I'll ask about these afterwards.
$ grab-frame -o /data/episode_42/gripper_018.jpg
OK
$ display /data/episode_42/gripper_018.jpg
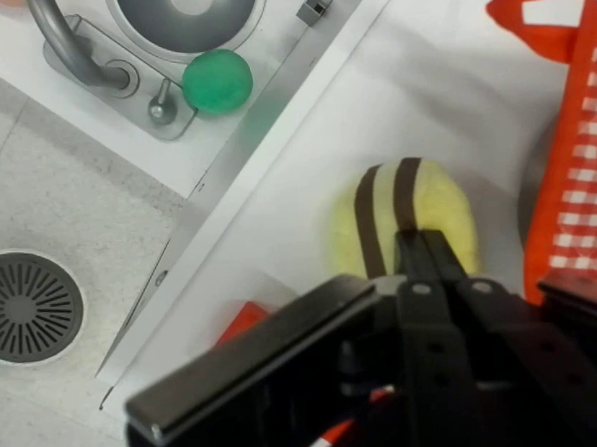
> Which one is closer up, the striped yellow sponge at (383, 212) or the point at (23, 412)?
The striped yellow sponge at (383, 212)
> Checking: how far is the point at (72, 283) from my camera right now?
42.0 inches
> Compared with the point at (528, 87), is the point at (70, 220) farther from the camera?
Yep
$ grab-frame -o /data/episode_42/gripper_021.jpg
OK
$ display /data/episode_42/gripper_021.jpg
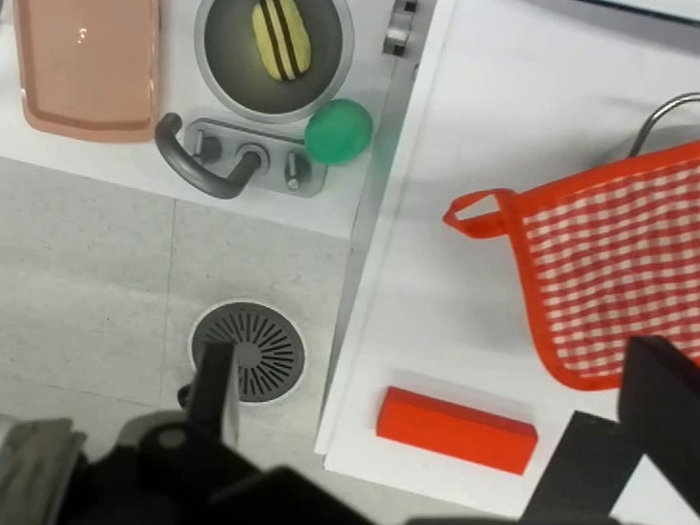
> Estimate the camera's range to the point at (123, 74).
28.9 inches
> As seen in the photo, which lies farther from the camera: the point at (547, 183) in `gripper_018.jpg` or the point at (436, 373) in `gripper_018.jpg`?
The point at (547, 183) in `gripper_018.jpg`
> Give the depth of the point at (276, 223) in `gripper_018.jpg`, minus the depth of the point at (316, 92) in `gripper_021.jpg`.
-20.7 inches
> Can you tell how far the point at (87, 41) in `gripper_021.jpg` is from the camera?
28.5 inches
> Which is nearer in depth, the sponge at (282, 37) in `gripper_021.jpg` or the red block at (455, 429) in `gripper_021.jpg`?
The red block
